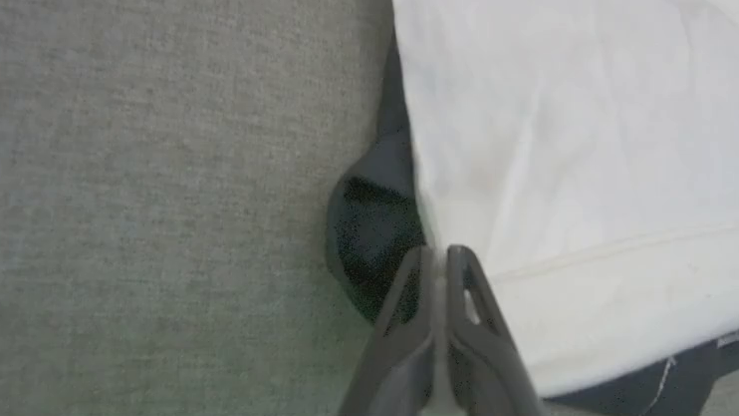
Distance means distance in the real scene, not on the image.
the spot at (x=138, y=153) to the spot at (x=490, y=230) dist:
10.2cm
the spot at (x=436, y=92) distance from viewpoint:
16.5cm
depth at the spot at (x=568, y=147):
17.6cm
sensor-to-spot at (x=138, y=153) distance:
14.0cm
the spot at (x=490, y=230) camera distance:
14.9cm
